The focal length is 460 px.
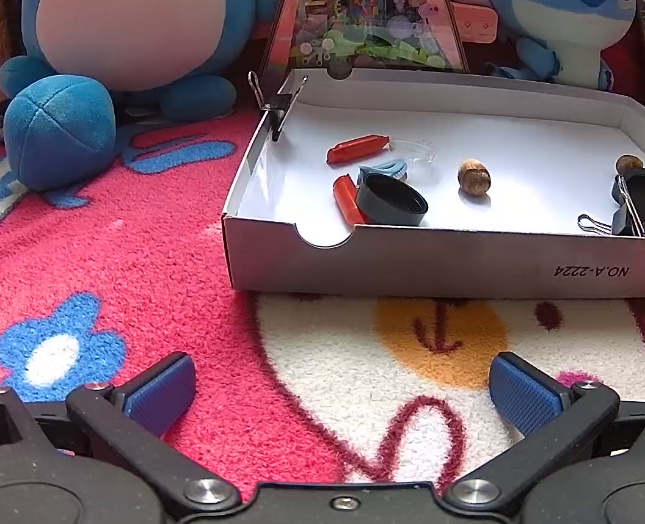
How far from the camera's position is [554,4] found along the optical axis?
0.947ft

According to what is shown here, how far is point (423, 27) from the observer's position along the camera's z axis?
1.054 ft

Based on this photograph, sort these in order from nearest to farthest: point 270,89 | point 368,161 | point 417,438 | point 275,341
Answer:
point 417,438, point 275,341, point 368,161, point 270,89

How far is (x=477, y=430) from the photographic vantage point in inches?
5.18

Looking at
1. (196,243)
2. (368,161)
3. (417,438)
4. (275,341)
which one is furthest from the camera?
(368,161)

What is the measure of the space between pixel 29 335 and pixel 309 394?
0.12 m

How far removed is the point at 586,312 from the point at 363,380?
10.1 cm

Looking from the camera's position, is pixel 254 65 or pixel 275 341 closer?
pixel 275 341

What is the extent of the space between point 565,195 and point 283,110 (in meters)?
0.18

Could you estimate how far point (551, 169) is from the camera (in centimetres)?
26.8

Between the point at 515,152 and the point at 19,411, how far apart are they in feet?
1.00

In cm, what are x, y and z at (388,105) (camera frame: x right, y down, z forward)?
(5.3, -12.5, 34.9)

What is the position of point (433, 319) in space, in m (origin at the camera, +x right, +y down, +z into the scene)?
(0.042, 0.022, 0.170)

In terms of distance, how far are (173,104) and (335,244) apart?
0.24m

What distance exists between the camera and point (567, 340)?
159 millimetres

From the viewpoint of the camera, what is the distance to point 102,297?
0.18 metres

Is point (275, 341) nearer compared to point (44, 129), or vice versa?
point (275, 341)

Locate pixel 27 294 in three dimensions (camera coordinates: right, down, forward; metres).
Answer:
(-0.138, 0.016, 0.180)

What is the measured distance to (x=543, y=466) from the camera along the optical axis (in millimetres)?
64

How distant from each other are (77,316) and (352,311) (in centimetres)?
11.4

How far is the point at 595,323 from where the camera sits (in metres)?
0.16

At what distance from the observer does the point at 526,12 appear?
0.31m
